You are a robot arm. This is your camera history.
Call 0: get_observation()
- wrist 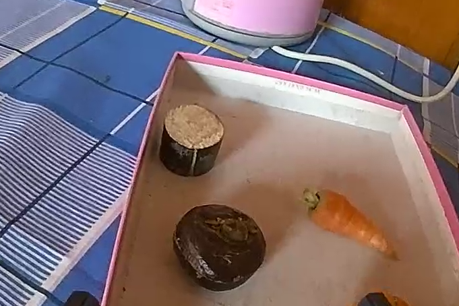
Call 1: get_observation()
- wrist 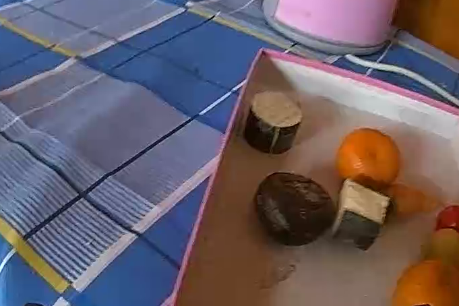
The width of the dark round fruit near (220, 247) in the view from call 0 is 4.2 cm.
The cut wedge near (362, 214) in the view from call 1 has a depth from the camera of 20.7 cm.
